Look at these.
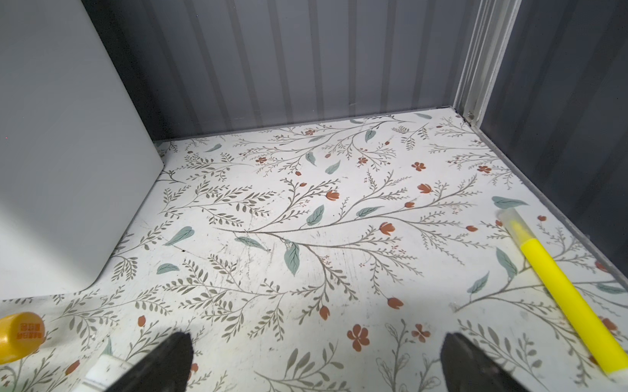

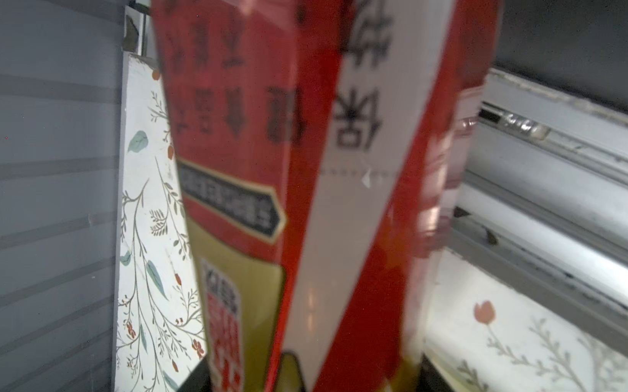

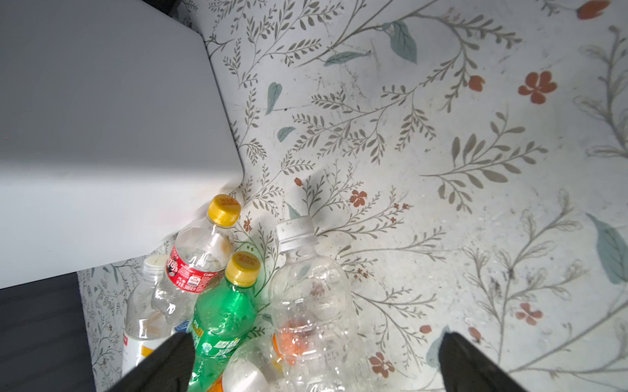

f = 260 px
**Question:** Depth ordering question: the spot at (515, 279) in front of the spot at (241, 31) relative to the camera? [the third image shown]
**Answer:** yes

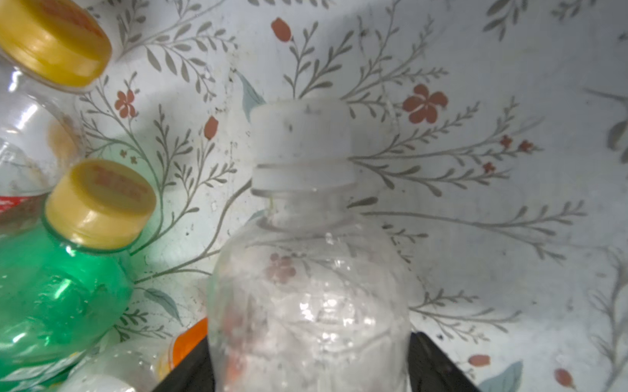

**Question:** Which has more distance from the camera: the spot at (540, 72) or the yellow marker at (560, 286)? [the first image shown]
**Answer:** the spot at (540, 72)

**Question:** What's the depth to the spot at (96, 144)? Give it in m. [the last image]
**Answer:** roughly 0.137 m

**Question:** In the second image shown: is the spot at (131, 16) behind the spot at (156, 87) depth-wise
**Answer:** yes

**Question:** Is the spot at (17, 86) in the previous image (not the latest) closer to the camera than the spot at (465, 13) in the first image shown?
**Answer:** yes

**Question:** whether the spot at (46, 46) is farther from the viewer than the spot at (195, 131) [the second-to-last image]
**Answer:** no

